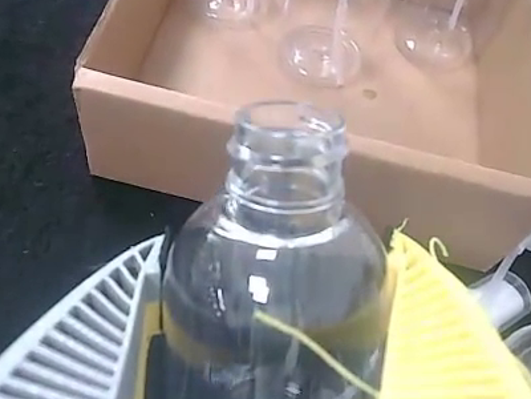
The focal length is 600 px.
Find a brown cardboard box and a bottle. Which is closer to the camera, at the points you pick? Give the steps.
Brown cardboard box: at (441, 161), depth ≈ 18.7 cm
Bottle: at (279, 248), depth ≈ 10.6 cm
Depths: 10.6 < 18.7
Closer: bottle
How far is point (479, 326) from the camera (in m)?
0.099
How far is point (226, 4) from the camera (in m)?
0.295
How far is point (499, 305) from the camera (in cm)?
21.6
